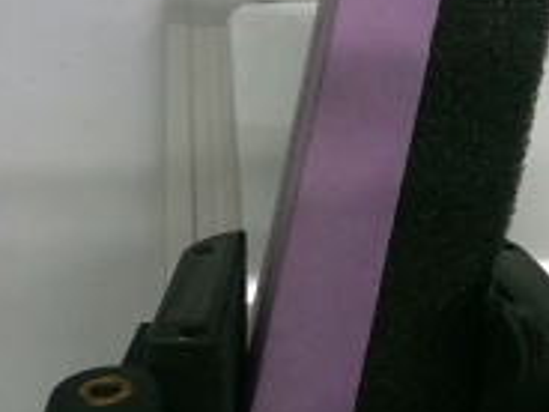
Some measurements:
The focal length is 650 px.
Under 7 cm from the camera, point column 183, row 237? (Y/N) N.
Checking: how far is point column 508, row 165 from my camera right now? About 7.2 cm.
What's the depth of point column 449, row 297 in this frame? About 7.2 cm.
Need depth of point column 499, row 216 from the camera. About 7.2 cm.
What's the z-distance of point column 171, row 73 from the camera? About 16.6 cm.
